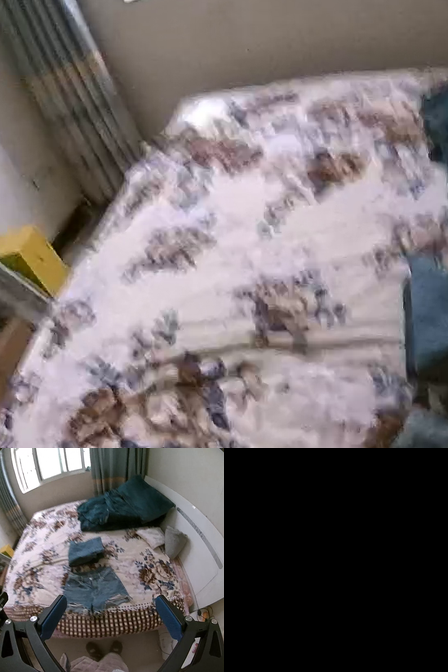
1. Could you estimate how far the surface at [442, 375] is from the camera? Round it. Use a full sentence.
The camera depth at the surface at [442, 375] is 0.7 m.
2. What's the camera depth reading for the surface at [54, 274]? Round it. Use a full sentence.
The depth of the surface at [54, 274] is 2.0 m.
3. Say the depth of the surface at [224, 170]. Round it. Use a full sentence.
Along the camera's viewing axis, the surface at [224, 170] is 1.4 m out.
